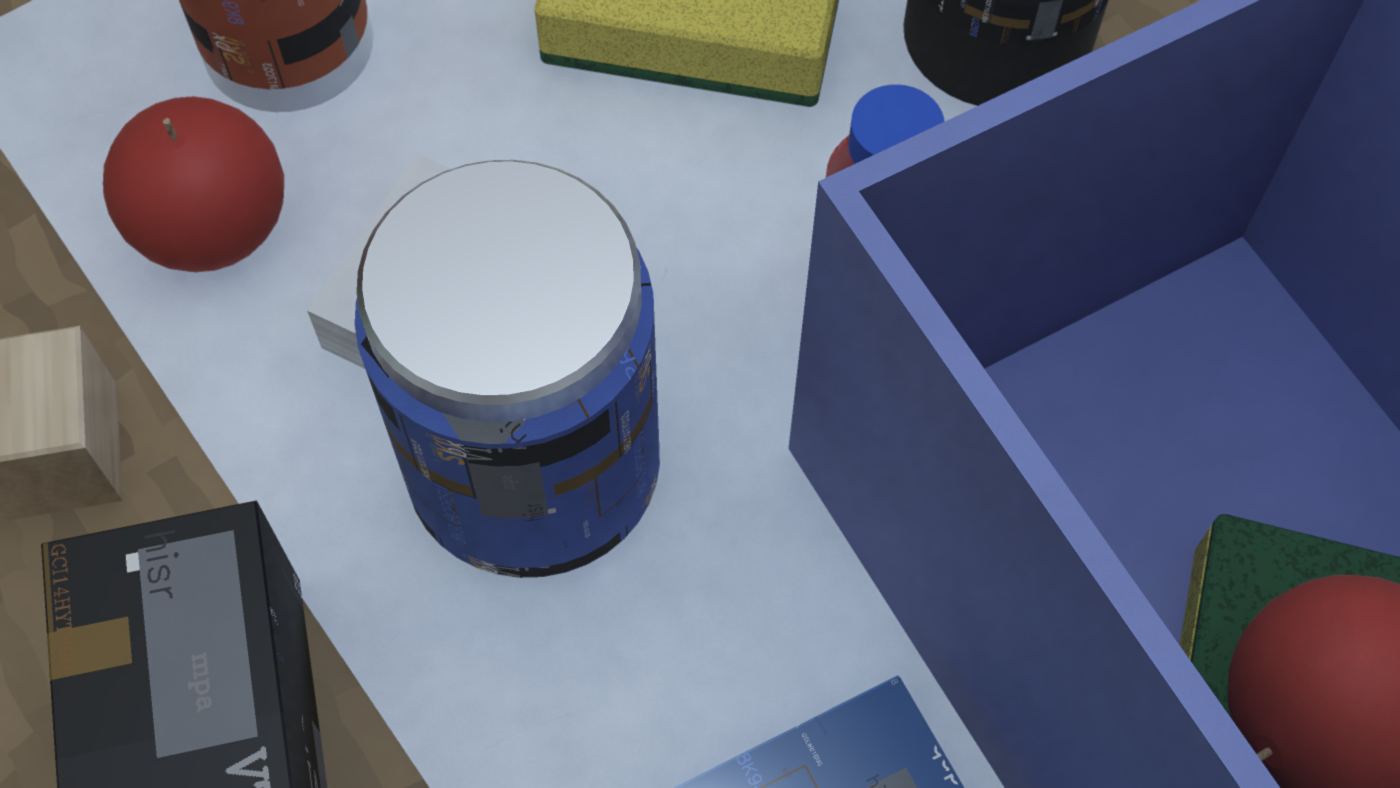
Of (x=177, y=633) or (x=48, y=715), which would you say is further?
(x=48, y=715)

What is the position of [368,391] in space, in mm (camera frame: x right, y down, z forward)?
(-119, -1, 649)

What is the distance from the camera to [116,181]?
0.631 meters

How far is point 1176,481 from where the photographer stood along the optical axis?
63.1cm

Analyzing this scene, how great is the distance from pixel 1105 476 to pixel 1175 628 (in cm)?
5.9

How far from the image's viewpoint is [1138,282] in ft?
2.164

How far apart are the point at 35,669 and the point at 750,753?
0.790 feet

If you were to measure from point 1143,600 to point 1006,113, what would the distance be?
0.144 metres

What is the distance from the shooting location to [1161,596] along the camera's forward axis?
0.612 m

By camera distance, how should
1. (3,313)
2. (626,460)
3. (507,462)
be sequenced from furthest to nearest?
(3,313) > (626,460) > (507,462)

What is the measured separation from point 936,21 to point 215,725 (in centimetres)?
36.5

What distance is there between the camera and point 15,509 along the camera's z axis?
62.0 cm

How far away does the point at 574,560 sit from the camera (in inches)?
23.84

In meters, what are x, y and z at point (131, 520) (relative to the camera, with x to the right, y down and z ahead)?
(-0.197, 0.044, 0.628)

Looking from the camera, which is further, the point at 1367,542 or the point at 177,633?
the point at 1367,542

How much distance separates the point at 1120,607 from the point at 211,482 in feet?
1.112

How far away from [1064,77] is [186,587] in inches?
11.68

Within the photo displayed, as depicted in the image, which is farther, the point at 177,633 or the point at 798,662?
the point at 798,662

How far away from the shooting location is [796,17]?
68.4 centimetres

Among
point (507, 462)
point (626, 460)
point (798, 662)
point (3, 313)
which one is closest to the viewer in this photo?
point (507, 462)

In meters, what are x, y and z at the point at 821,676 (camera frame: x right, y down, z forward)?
(0.040, 0.094, 0.602)

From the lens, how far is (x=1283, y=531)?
1.938ft

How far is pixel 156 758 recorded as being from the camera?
51.8cm
